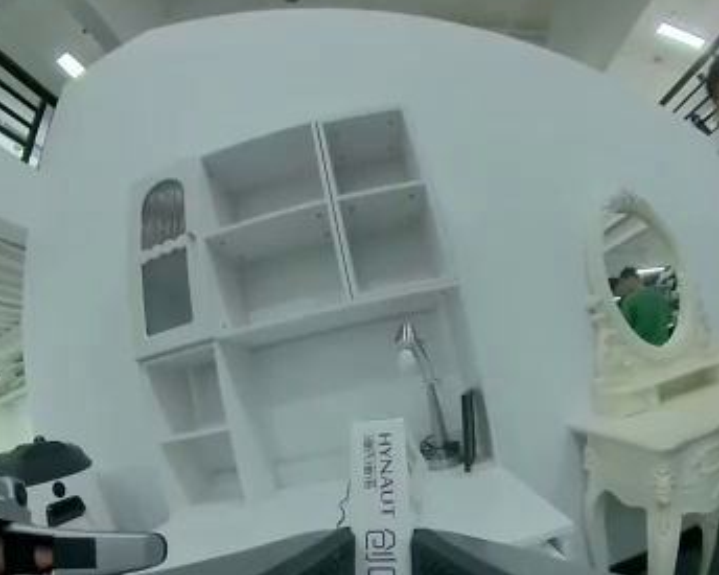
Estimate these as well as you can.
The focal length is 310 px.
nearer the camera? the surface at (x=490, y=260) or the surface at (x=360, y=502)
The surface at (x=360, y=502) is closer to the camera.
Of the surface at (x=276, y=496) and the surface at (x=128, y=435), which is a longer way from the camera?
I think the surface at (x=128, y=435).
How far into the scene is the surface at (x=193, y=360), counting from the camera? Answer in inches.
38.1 in or so.
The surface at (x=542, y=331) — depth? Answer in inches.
Close to 40.0 in.
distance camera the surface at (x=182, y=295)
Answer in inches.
It's roughly 35.8 in from the lens.
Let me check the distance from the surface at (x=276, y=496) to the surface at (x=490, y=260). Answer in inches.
It comes to 42.5 in.
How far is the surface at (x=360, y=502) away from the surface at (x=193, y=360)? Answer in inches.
~41.0 in
